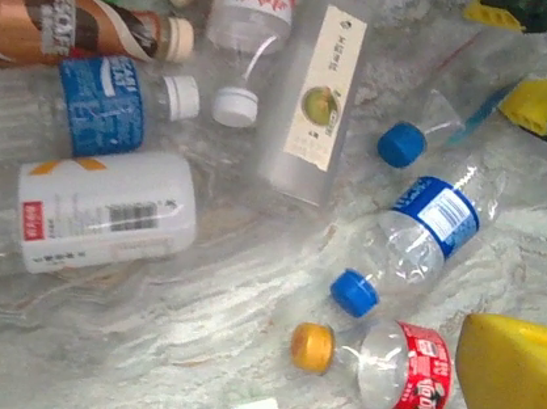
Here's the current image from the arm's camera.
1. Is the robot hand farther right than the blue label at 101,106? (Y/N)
Y
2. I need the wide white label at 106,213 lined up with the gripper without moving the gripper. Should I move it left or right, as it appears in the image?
Right
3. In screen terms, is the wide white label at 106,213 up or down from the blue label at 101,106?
Down
